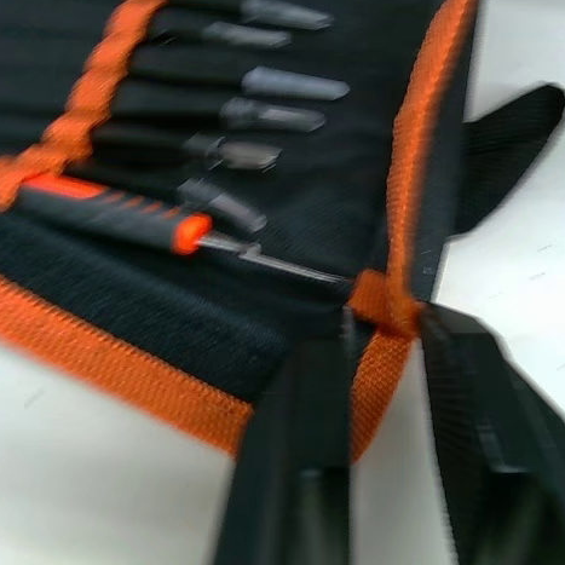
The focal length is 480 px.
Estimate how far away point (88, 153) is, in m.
0.121
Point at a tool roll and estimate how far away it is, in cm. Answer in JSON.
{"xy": [205, 171], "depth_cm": 11.9}
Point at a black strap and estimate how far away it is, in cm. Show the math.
Location: (506, 140)
Opposite edges: (464, 127), (524, 173)
Size in pixels = sqrt((524 - 464)**2 + (173 - 127)**2) = 76 px
Real size ~ 1.9 cm
Depth = focal length * real size / size in pixels = 480 * 1.9 / 76 = 12.0 cm
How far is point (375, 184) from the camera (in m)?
0.119
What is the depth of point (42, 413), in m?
0.106
